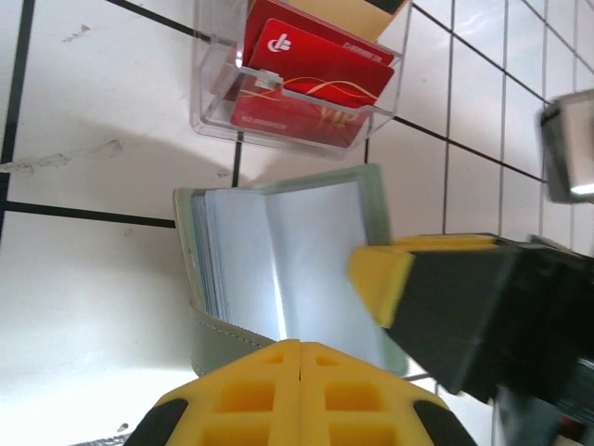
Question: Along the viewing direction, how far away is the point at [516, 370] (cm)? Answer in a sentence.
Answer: From the lens, the point at [516, 370] is about 13.2 cm away.

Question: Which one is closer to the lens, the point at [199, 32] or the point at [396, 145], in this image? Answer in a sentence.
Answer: When the point at [199, 32] and the point at [396, 145] are compared by distance to the camera, the closer is the point at [199, 32].

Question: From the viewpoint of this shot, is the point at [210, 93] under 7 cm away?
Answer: No

